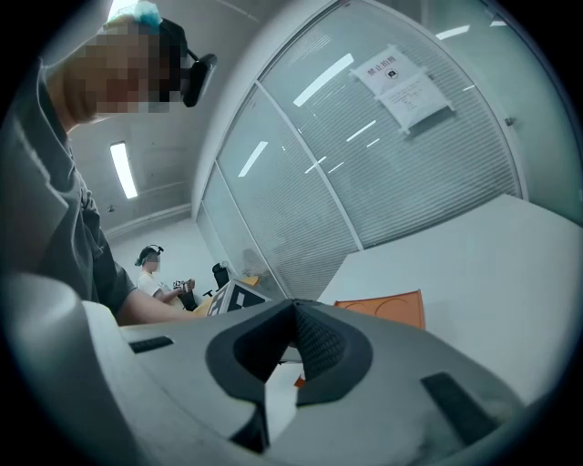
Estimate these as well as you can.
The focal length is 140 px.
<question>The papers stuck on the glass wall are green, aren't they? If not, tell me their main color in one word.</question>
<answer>White</answer>
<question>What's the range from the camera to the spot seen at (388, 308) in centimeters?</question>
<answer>roughly 26.3cm</answer>
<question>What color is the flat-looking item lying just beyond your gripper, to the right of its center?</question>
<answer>It is orange.</answer>
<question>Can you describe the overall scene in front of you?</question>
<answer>You are looking along a work surface in a room with ceiling lights and a glass partition that has papers stuck to it. A person wearing headgear is close by on the left, and another person in a light top is farther back. Your gripper fills the bottom of the view, with a box-like object bearing a black and white pattern beyond it.</answer>
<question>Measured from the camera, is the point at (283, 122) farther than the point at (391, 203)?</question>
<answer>yes</answer>
